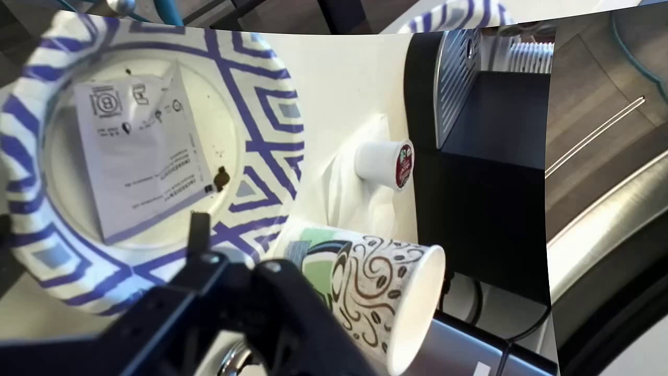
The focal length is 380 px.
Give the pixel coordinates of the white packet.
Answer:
(141, 162)

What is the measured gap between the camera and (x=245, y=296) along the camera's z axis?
10.4 centimetres
